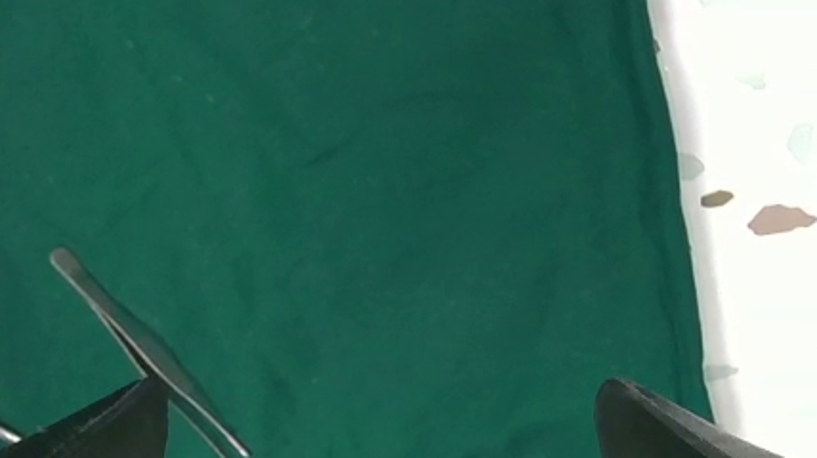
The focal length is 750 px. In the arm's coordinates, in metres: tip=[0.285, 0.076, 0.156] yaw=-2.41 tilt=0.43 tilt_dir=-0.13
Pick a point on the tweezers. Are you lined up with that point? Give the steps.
Tweezers: at (144, 350)
Where the gripper would land: (501, 151)
Offset right in the image ~ -0.171 m
Offset up in the image ~ -0.122 m
Image right, in the arm's axes = (cos(yaw), sin(yaw)) = (cos(-2.41), sin(-2.41)) = (-0.744, -0.668)
Image up, in the arm's axes = (-sin(yaw), cos(yaw)) = (0.668, -0.744)
Move = offset right * image right + offset up * image up = -0.171 * (-0.744, -0.668) + (-0.122) * (0.668, -0.744) = (0.046, 0.205) m
New position = tip + move = (0.285, 0.076) + (0.046, 0.205) = (0.331, 0.281) m
Length of the move = sqrt(0.046**2 + 0.205**2) = 0.210 m
Lined up (within 0.02 m)? 0.210 >= 0.02, so no
